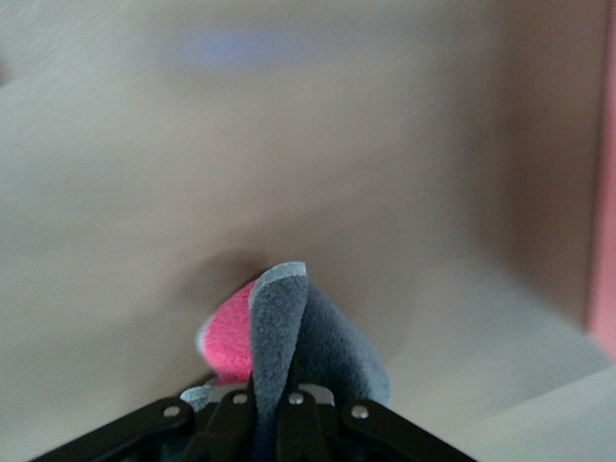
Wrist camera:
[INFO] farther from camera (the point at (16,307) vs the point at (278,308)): point at (16,307)
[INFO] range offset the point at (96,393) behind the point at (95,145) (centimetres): 5
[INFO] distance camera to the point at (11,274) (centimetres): 16
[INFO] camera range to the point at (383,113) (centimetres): 17
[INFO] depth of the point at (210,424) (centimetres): 10
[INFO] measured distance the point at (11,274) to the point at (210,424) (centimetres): 12
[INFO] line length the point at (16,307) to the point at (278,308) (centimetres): 13
